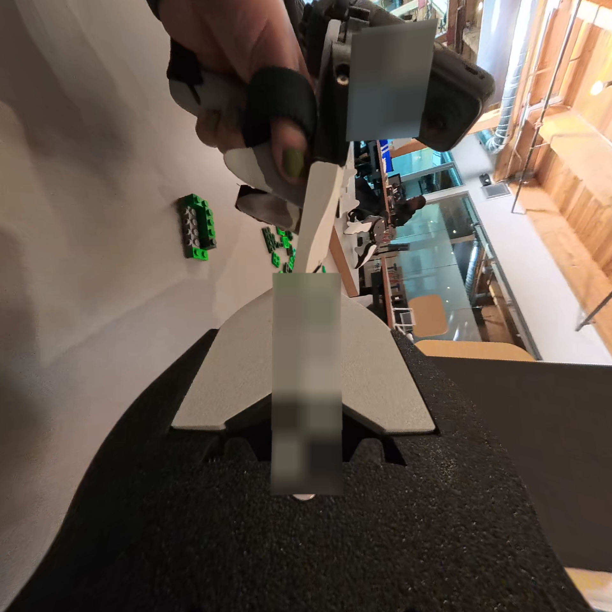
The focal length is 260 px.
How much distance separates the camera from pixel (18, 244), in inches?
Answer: The range from the camera to pixel (18, 244) is 4.3 inches.
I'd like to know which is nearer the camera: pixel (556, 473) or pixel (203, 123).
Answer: Of pixel (556, 473) and pixel (203, 123), the camera is closer to pixel (203, 123).
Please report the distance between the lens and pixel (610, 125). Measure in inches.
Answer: The camera sees pixel (610, 125) at a depth of 122.0 inches.
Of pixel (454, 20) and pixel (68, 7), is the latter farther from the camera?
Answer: Nope.
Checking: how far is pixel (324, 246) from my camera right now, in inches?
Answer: Along the camera's viewing axis, pixel (324, 246) is 5.1 inches out.
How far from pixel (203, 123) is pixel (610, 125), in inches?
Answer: The distance of pixel (610, 125) from pixel (203, 123) is about 204.3 inches.
